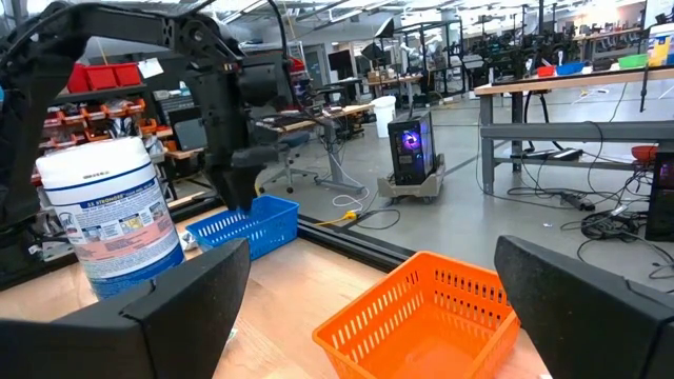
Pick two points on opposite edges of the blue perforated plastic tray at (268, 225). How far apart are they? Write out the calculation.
Actual span ~ 15.5 cm
Edges: (202, 250), (297, 212)
Span in pixels = sqrt((297 - 202)**2 + (250 - 212)**2) = 102 px
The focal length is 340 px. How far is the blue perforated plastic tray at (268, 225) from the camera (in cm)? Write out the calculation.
Distance from the camera = focal length * actual span / span in pixels = 340 * 15.5 / 102 = 51.7 cm
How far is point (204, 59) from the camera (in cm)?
45.1
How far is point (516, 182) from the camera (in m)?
2.57
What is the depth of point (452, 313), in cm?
33.9
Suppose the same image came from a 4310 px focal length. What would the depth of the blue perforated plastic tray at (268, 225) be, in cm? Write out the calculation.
Distance from the camera = focal length * actual span / span in pixels = 4310 * 15.5 / 102 = 655.0 cm
